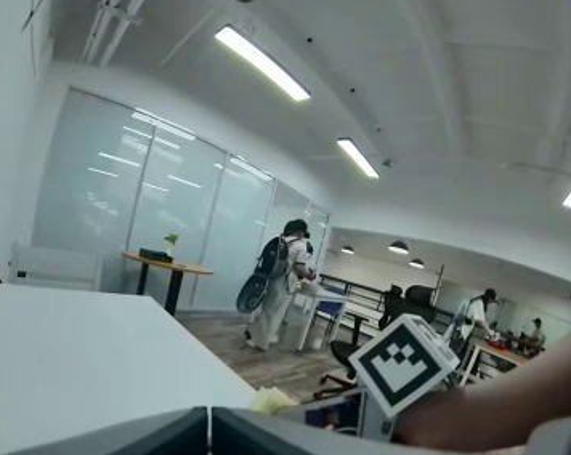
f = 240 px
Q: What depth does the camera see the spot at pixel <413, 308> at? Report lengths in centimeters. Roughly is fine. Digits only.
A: 195
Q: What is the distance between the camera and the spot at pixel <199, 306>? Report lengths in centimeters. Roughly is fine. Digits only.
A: 312
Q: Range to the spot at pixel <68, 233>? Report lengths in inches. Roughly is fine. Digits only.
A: 71
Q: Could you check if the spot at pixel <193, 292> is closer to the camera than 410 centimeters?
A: yes
